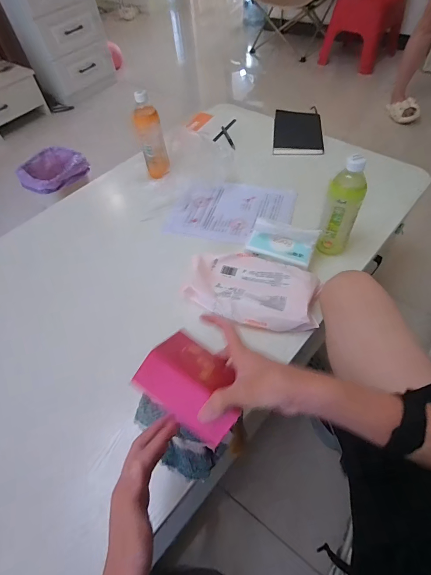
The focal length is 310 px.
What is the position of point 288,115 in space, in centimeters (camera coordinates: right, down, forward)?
(23.7, -55.7, 100.6)

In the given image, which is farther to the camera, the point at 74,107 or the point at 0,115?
the point at 74,107

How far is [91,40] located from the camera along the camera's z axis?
1845 mm

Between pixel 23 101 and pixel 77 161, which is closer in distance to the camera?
pixel 77 161

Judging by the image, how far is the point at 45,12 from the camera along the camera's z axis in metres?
1.71

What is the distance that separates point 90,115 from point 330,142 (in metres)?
1.82

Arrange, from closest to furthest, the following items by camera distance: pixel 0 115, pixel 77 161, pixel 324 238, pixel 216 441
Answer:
pixel 216 441 < pixel 324 238 < pixel 77 161 < pixel 0 115

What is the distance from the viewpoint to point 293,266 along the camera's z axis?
0.61m

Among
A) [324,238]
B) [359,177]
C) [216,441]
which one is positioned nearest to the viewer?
[216,441]

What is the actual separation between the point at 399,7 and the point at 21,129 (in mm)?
2432

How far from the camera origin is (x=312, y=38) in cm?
217.9

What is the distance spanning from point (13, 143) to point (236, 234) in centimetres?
194.9

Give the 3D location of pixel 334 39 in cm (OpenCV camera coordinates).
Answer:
(80.5, -167.1, 209.0)

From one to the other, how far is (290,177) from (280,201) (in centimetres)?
11.4

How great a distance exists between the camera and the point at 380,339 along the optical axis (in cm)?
45.8

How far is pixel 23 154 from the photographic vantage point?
1994 millimetres

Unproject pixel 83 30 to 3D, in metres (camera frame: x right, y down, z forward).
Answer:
(-0.764, -1.493, 1.799)

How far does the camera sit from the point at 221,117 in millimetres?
1058

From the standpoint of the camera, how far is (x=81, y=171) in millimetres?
1268

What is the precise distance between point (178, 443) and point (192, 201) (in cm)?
56.7

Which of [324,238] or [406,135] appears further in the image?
[406,135]

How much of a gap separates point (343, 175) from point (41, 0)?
210.3cm

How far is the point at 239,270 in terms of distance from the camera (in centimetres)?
63.6
